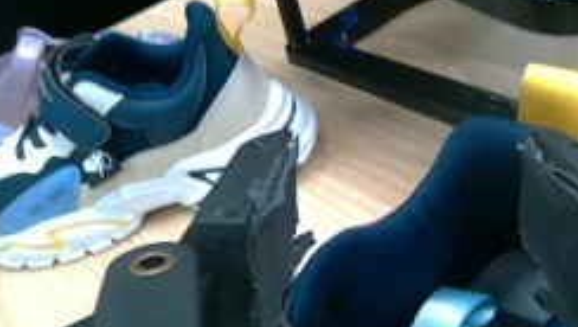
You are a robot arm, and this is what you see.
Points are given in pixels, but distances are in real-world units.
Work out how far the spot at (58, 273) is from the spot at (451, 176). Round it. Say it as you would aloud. twenty-four centimetres
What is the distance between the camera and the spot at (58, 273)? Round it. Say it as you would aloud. thirty-one centimetres
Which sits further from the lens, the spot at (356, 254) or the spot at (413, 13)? the spot at (413, 13)
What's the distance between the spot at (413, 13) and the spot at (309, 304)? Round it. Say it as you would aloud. thirty-five centimetres
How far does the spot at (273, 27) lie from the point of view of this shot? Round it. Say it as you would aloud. forty-seven centimetres
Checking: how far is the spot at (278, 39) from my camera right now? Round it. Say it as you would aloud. forty-five centimetres
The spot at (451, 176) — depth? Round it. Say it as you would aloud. fifteen centimetres
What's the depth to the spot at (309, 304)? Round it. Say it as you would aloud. thirteen centimetres
